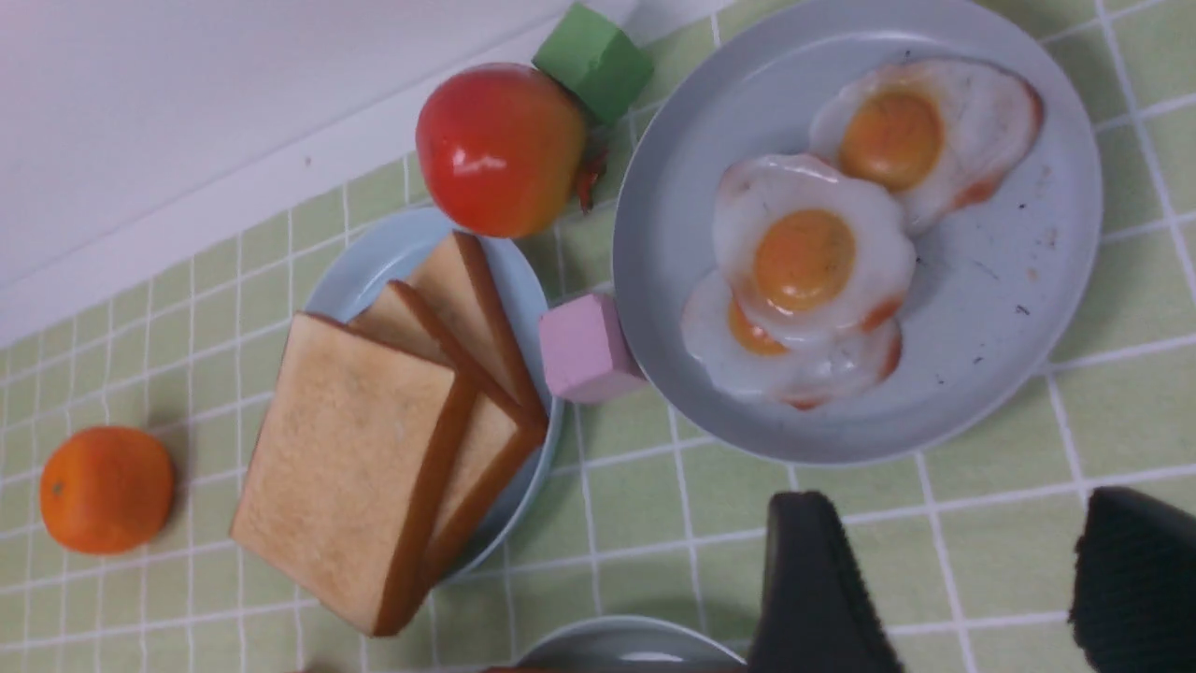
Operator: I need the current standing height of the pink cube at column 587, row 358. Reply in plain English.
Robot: It stands 3.6 cm high.
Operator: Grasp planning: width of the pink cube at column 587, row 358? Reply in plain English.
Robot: Around 3.6 cm, I'd say.
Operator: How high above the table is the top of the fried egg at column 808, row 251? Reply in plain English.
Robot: Its top is 2.3 cm up.
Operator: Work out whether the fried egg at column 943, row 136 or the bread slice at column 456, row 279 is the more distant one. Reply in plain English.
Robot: The bread slice is deeper.
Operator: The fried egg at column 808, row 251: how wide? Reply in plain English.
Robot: Looks like 7.3 cm.
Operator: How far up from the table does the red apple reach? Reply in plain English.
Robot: Its top is 7.7 cm up.
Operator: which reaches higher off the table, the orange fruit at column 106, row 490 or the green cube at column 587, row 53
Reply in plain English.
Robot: It's the orange fruit.
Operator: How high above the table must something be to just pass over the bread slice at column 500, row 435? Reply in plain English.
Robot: Its top is 3.8 cm up.
